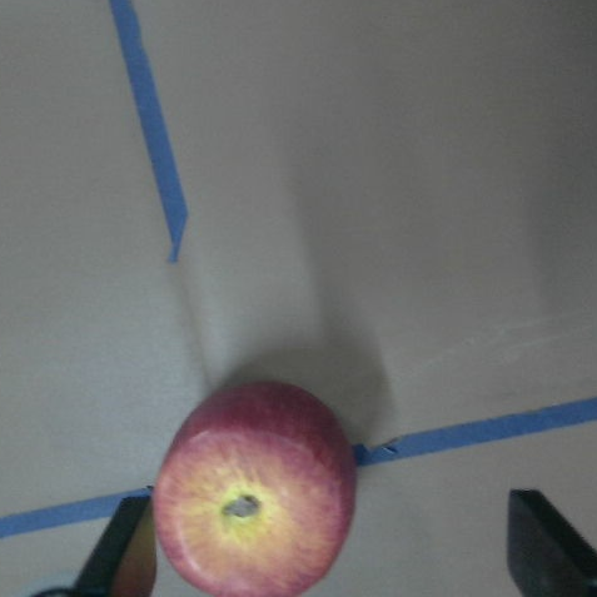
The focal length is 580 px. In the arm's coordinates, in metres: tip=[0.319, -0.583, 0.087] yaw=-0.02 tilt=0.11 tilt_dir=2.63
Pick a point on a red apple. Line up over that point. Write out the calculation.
Red apple: at (253, 487)
Where the gripper would land: (329, 463)
Error right in the image ≈ -0.026 m
Error up in the image ≈ -0.007 m
Image right, in the arm's axes = (cos(yaw), sin(yaw)) = (cos(-0.02), sin(-0.02)) = (1.000, -0.020)
Image up, in the arm's axes = (-sin(yaw), cos(yaw)) = (0.020, 1.000)
Move = error right * image right + error up * image up = -0.026 * (1.000, -0.020) + (-0.007) * (0.020, 1.000) = (-0.026, -0.006) m
Target = tip + move = (0.319, -0.583) + (-0.026, -0.006) = (0.293, -0.589) m
Distance to move = sqrt((-0.026)^2 + (-0.006)^2) = 0.027 m
Lined up before the move (within 0.02 m)? 0.027 >= 0.02, so no
